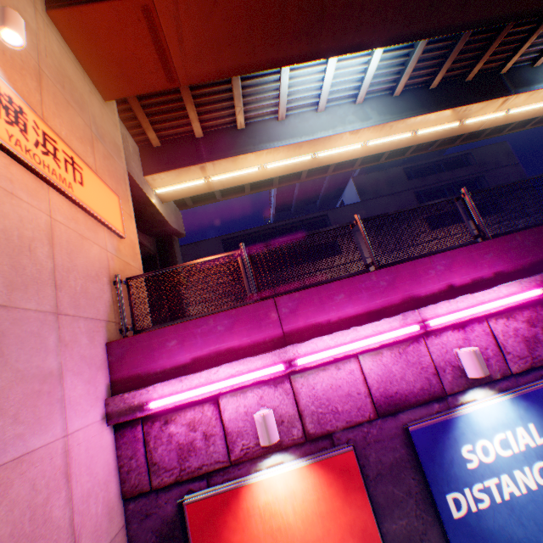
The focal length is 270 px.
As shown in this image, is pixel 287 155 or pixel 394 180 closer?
pixel 287 155

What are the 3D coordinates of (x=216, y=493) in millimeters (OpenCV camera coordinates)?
(-794, 3218, 3938)

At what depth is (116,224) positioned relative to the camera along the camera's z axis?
600 cm

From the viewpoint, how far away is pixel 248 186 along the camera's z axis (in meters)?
15.9

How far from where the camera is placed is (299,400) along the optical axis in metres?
4.38

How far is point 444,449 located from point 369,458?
3.72ft

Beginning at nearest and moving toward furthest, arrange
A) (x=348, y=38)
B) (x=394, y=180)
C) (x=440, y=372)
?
(x=440, y=372), (x=348, y=38), (x=394, y=180)

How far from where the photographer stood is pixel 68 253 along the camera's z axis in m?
4.22

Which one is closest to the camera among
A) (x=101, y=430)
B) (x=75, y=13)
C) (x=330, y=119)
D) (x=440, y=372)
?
(x=101, y=430)

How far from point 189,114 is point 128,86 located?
3.00 m

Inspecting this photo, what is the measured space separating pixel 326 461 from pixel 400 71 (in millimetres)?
14033

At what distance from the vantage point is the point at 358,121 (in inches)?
458

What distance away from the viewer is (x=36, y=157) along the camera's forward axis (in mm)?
3902

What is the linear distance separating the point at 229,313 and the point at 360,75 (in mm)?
11289

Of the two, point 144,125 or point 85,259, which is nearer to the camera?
point 85,259

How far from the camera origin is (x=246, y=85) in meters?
9.99

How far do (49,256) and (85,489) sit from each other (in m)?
3.04

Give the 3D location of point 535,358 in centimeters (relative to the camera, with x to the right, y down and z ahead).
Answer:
(450, 148, 462)

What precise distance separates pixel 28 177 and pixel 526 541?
8.70 metres

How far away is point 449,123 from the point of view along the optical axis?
1285 centimetres

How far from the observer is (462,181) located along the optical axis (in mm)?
30109

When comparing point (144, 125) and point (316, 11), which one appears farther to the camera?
point (144, 125)

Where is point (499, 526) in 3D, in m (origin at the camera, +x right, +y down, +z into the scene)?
(3.27, 3.66, 3.90)
